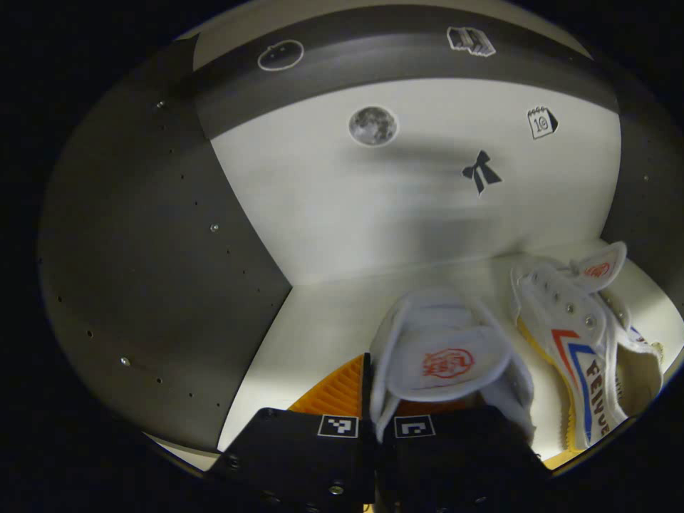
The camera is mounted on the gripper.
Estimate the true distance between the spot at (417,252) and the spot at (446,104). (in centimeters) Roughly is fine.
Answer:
~17cm
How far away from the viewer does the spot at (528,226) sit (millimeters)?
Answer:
Close to 188mm.
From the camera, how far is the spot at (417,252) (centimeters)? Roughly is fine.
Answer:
Somewhere near 23cm.
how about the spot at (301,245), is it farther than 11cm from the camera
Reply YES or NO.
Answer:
YES.
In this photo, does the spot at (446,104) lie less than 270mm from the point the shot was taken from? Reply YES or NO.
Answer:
YES.
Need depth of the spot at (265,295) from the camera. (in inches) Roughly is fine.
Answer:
Close to 10in.
